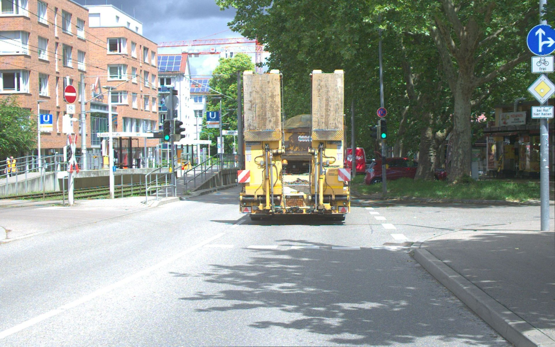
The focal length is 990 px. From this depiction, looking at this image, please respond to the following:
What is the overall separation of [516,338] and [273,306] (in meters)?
3.04

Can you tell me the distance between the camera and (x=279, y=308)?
33.6ft

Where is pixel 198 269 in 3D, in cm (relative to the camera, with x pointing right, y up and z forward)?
(-109, -139, 1393)

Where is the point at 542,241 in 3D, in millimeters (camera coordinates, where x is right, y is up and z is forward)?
(4535, -1213, 16846)

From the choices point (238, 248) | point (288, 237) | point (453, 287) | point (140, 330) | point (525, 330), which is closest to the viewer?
point (525, 330)

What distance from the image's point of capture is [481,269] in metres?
12.6

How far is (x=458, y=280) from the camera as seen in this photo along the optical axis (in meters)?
11.4

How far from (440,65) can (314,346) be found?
120 feet

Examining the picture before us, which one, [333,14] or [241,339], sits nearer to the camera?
[241,339]

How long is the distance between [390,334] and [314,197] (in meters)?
13.5

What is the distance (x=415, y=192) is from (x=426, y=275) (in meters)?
25.1

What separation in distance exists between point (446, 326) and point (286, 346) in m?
1.83

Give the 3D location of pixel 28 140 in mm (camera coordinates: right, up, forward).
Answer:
(-16034, 1930, 64300)

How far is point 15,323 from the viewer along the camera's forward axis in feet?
30.2

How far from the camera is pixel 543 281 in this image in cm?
1122

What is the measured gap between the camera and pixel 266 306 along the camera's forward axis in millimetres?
10350

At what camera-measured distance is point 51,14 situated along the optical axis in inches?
3026

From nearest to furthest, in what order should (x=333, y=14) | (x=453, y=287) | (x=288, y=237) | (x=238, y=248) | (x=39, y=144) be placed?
1. (x=453, y=287)
2. (x=238, y=248)
3. (x=288, y=237)
4. (x=333, y=14)
5. (x=39, y=144)

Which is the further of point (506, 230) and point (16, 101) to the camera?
point (16, 101)

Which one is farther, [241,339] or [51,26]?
[51,26]

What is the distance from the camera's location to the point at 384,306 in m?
10.4

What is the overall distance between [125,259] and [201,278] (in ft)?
9.00

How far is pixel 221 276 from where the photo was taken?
1308cm
